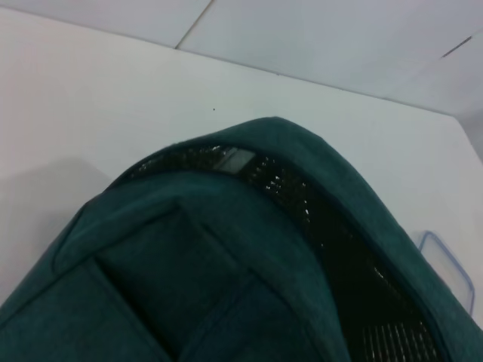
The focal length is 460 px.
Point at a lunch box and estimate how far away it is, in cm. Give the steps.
Location: (453, 264)
Endpoints: (421, 234), (474, 301)
Size in pixels = sqrt((474 - 421)^2 + (301 - 234)^2) = 85 px
Physical size ≈ 11.1 cm
Depth = focal length * physical size / size in pixels = 460 * 11.1 / 85 = 60.1 cm
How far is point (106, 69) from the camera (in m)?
0.397
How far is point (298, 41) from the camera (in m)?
0.510
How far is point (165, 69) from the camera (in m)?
0.446
